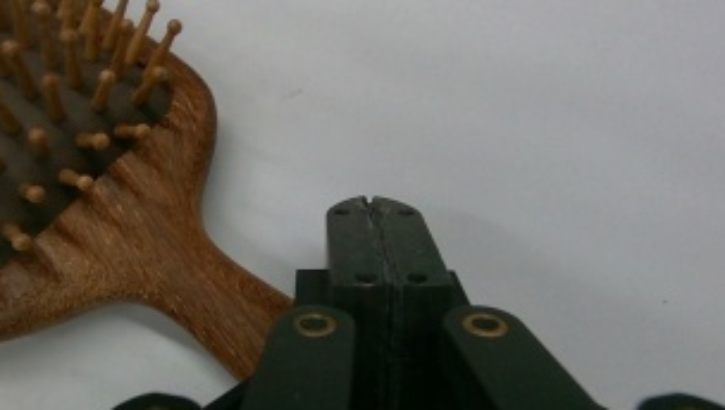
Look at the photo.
| which farther the spot at (58, 215) or the spot at (518, 51) | the spot at (518, 51) |
| the spot at (604, 256) depth | 0.14 m |
| estimated 3D distance, the spot at (58, 215) to the spot at (721, 87) | 0.19 m |
| depth at the spot at (478, 25) | 0.17 m |
